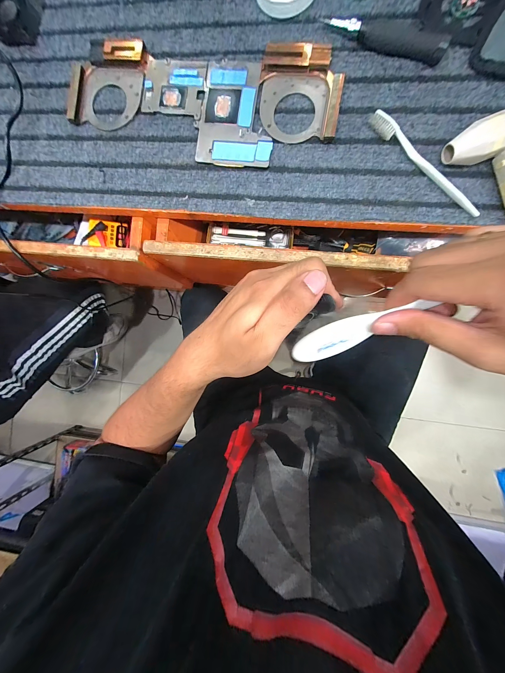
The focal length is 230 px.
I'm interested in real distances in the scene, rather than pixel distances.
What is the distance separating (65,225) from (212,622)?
0.702 meters

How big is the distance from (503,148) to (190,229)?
1.303 feet

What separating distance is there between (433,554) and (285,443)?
0.494 feet

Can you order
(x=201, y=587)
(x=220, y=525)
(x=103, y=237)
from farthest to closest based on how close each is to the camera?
(x=103, y=237), (x=220, y=525), (x=201, y=587)

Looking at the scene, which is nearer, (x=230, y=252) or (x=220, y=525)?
(x=220, y=525)

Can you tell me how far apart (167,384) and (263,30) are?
0.441 m

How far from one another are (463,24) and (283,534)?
1.874 feet

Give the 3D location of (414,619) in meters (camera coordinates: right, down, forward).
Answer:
(0.111, 0.193, 0.154)

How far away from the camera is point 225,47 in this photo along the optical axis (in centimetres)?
28.8

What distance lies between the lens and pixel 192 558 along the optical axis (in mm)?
171

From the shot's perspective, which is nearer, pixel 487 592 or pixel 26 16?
pixel 487 592

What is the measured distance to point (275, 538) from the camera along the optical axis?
19.8 centimetres

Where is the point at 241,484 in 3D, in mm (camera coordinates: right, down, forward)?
(-11, 142, 217)

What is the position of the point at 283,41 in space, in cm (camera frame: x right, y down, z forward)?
(3.8, -36.2, 27.8)

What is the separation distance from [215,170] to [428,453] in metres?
1.247

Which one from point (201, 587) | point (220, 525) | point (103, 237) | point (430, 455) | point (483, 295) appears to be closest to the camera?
point (483, 295)

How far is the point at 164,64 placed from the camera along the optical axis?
293 millimetres

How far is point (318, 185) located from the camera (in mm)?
278

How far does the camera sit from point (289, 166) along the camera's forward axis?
28.1 centimetres

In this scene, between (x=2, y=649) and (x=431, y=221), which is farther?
(x=431, y=221)

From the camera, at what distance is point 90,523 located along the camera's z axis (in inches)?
7.34

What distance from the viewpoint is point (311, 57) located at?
0.268 meters

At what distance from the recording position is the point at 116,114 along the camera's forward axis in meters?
0.306
